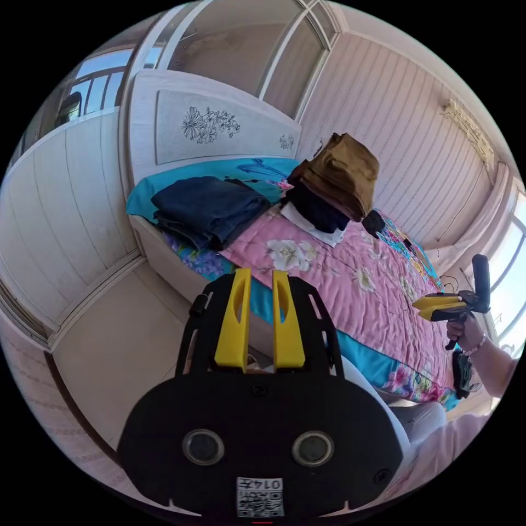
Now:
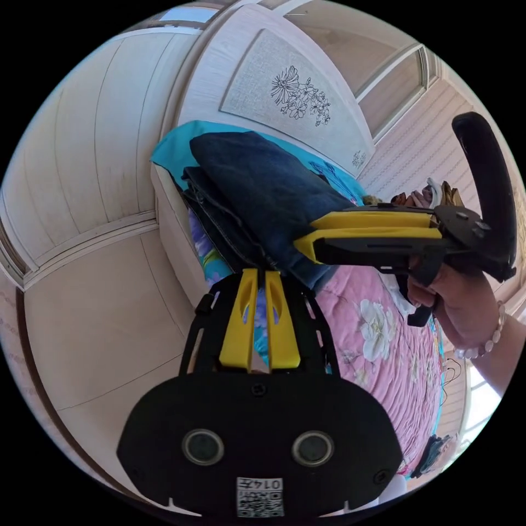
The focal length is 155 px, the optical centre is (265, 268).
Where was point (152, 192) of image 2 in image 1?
[131, 235]
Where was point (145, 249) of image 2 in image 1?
[141, 279]
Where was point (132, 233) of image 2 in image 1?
[128, 271]
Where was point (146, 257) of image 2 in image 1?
[144, 284]
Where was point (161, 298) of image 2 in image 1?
[164, 308]
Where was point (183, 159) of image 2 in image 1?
[144, 208]
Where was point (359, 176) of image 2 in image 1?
[296, 153]
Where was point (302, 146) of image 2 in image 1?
[225, 158]
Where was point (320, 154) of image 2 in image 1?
[245, 155]
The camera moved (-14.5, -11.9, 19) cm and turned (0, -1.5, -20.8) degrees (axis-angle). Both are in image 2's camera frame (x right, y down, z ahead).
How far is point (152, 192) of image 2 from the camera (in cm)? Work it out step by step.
Same point in image 1: (131, 235)
Lens distortion: too large to triangulate
Depth by eye ≈ 53.7 cm
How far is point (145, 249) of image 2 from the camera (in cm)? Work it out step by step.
Same point in image 1: (141, 279)
Lens distortion: too large to triangulate
Depth by eye ≈ 63.8 cm
